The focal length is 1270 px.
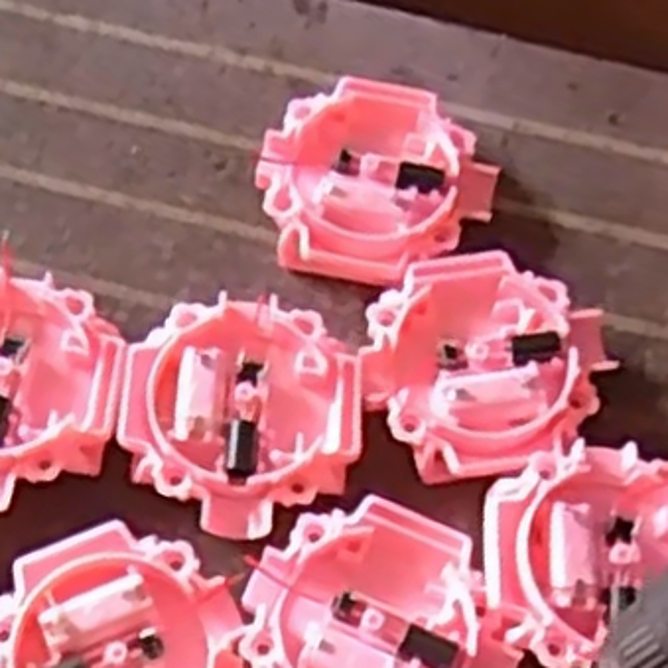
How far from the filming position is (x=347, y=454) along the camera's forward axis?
0.276 m

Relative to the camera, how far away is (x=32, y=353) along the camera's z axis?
285mm

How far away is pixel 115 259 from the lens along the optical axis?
1.009 ft

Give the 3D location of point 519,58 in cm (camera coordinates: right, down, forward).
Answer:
(4.9, -7.3, 34.5)

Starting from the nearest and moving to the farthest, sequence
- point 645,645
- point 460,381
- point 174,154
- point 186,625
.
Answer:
point 645,645, point 186,625, point 460,381, point 174,154

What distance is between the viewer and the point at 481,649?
0.258 meters

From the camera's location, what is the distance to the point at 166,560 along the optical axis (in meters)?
0.262

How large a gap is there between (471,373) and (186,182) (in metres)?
0.089

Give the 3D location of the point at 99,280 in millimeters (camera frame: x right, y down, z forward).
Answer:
(-56, -13, 304)

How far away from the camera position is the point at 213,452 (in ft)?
0.895

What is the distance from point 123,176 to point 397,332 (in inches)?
3.25

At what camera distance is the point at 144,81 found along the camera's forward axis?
13.14 inches

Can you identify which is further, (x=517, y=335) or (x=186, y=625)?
(x=517, y=335)

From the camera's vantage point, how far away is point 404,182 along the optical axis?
30.7cm

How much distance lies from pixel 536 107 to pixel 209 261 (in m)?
0.097

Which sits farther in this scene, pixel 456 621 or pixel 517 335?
pixel 517 335

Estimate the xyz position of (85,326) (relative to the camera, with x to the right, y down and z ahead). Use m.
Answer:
(-0.056, -0.002, 0.284)

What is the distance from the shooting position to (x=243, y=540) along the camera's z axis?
0.891 feet

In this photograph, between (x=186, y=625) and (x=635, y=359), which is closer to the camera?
(x=186, y=625)

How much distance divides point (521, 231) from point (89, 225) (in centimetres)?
10.6

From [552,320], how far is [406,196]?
1.80 inches

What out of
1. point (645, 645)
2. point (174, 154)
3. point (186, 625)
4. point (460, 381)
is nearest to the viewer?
point (645, 645)

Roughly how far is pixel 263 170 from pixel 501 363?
2.91 inches
